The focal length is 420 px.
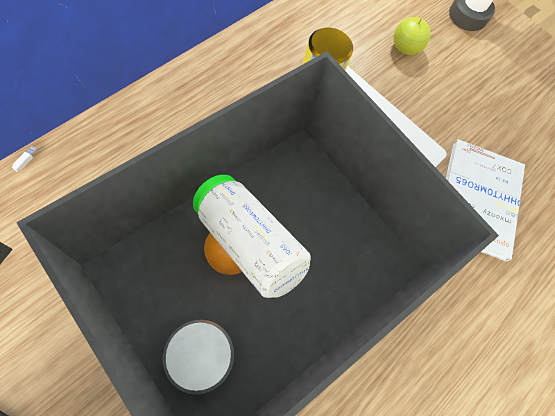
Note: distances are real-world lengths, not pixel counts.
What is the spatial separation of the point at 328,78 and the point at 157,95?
291mm

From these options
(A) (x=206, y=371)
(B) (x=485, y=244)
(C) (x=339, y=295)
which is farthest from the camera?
(C) (x=339, y=295)

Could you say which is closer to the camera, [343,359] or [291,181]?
[343,359]

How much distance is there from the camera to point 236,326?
552 mm

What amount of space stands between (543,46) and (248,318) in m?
0.77

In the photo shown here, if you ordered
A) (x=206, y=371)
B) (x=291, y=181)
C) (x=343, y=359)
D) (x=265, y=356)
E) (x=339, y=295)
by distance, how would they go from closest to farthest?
(x=343, y=359) → (x=206, y=371) → (x=265, y=356) → (x=339, y=295) → (x=291, y=181)

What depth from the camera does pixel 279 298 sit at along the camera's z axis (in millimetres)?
572

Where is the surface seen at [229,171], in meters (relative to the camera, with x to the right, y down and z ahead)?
(-0.071, -0.055, 0.626)

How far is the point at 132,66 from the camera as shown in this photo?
1014 millimetres

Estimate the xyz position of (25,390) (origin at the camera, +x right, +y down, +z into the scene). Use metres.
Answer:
(-0.303, 0.219, 0.501)

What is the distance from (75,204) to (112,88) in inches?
27.04

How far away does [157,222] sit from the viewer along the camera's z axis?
1.942 ft

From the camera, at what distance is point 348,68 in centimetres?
73.9

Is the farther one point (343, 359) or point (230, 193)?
point (230, 193)

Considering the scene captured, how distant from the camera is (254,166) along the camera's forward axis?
0.64 m

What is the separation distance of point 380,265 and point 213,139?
0.981 ft

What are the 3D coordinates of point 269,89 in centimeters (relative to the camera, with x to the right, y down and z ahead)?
(-1.0, -14.2, 49.9)

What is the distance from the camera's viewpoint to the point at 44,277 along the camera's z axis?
0.55 meters

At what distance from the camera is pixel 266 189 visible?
24.82 inches

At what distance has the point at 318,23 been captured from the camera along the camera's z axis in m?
0.77

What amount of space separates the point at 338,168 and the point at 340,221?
3.47 inches

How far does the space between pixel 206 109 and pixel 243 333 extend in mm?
354
